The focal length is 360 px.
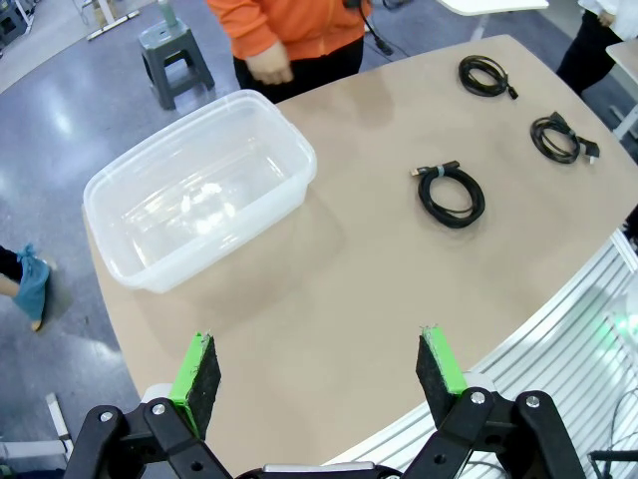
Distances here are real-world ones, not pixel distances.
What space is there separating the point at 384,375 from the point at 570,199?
1.717 ft

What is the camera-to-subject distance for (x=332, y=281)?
546mm

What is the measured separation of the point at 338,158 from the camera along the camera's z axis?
63.7cm

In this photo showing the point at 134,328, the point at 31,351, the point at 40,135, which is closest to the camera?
the point at 134,328

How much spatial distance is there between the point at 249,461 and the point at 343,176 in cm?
48.2

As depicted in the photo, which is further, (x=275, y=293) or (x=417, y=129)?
(x=417, y=129)

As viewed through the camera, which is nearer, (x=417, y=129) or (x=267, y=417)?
(x=267, y=417)

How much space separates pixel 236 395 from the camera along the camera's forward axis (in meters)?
0.48

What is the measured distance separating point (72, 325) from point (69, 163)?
98.8 cm

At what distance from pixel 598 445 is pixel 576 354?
0.770 feet

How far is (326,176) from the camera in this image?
2.039 feet

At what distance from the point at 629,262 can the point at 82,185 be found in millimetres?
2368

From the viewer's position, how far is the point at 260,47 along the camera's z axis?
2.030ft

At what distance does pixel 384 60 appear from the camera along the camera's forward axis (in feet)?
6.56

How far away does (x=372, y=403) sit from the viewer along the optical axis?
47.3 cm

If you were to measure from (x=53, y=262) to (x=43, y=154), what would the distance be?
2.719 feet

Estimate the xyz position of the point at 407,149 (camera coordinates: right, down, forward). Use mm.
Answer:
(168, -183, 647)

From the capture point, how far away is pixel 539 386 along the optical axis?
1.981 ft

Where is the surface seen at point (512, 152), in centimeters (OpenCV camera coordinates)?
(40.2, -19.4, 65.2)

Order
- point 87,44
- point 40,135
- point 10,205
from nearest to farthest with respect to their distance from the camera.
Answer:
point 10,205
point 40,135
point 87,44

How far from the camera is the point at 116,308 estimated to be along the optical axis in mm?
525

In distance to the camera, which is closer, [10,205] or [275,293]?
[275,293]

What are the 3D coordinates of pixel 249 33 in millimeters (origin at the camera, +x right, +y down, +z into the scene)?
(-128, -404, 597)
